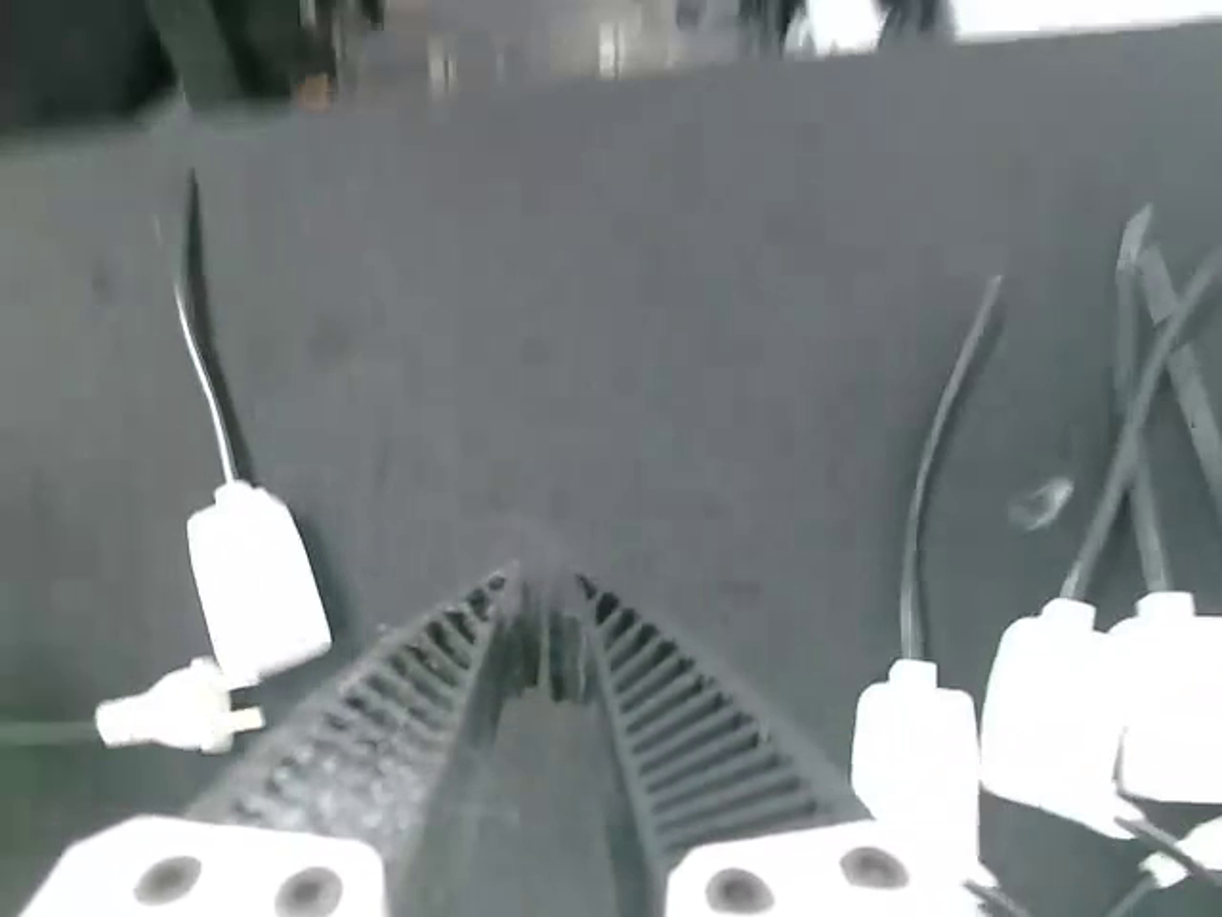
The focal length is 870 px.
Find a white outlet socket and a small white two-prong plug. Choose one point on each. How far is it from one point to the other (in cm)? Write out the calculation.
White outlet socket: pixel (254, 583), depth ~ 28.3 cm
Small white two-prong plug: pixel (178, 719), depth ~ 27.7 cm
Difference in the image plane ~ 4.7 cm
Depth difference = 28.3 - 27.7 = 0.6 cm
Total distance = sqrt(difference in the image plane**2 + depth difference**2) = sqrt(4.7**2 + 0.6**2) = 4.7 cm
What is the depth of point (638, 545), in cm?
28.0
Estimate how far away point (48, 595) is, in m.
0.291
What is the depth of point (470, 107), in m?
0.324
